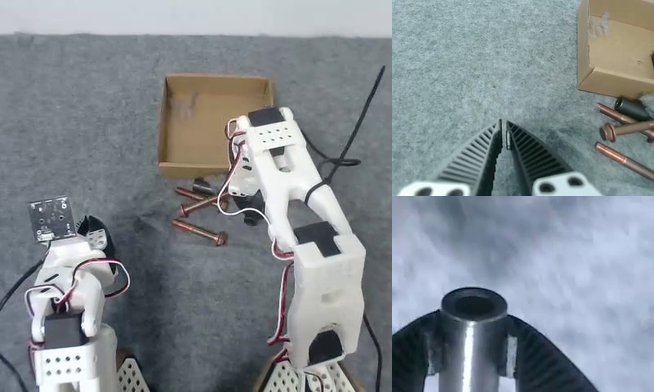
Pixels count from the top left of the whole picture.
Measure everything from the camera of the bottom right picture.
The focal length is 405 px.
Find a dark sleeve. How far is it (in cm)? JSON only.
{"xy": [470, 355], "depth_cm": 11.0}
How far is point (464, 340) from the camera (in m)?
0.109
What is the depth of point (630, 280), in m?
0.147
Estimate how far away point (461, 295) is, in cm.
11.7
